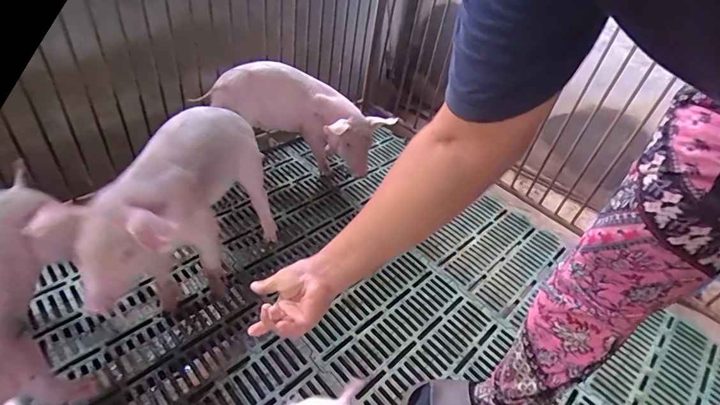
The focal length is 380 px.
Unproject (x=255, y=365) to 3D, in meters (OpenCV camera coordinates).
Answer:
(-0.213, 0.332, 0.786)

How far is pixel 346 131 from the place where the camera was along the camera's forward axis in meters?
1.01

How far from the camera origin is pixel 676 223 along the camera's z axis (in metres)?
0.41

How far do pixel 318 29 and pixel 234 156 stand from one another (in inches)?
21.05

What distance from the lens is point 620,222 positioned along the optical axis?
17.66 inches

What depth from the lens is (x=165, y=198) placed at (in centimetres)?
71.5

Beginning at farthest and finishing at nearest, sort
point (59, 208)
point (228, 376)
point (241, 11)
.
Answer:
point (241, 11) > point (228, 376) > point (59, 208)

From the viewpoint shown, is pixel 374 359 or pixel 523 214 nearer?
pixel 374 359

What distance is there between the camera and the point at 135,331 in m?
0.82

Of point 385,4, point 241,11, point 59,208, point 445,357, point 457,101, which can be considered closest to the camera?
point 457,101

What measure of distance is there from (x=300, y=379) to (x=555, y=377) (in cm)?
46.5

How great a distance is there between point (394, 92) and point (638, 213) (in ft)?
4.28

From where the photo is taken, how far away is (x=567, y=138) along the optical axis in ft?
1.80

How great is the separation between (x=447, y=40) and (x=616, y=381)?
3.374 feet

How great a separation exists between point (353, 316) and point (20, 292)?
604mm

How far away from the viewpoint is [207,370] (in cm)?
81.6

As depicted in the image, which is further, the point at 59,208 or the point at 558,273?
the point at 59,208

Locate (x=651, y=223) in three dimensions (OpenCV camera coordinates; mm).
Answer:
(324, 24, 427)

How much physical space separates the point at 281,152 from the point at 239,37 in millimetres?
440

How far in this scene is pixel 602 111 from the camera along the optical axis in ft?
1.68

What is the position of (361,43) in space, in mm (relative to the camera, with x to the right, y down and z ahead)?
(6, -562, 1357)

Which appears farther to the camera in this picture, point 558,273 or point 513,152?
point 558,273

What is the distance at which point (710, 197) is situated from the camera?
0.35 m
